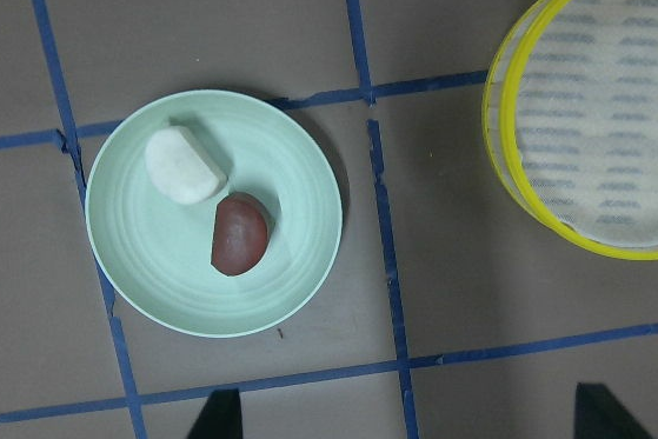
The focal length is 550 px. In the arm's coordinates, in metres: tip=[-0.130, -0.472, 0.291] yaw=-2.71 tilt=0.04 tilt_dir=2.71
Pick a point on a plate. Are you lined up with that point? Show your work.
Plate: pixel (151, 241)
Going straight down, the gripper lands at: (368, 221)
Error right in the image ~ -0.181 m
Error up in the image ~ -0.011 m
Image right, in the arm's axes = (cos(yaw), sin(yaw)) = (cos(-2.71), sin(-2.71)) = (-0.908, -0.418)
Image up, in the arm's axes = (-sin(yaw), cos(yaw)) = (0.418, -0.908)
Move = error right * image right + error up * image up = -0.181 * (-0.908, -0.418) + (-0.011) * (0.418, -0.908) = (0.160, 0.086) m
New position = tip + move = (-0.130, -0.472) + (0.160, 0.086) = (0.030, -0.386) m
Length of the move = sqrt(0.160**2 + 0.086**2) = 0.182 m
Lined up (within 0.02 m)? 0.182 >= 0.02, so no
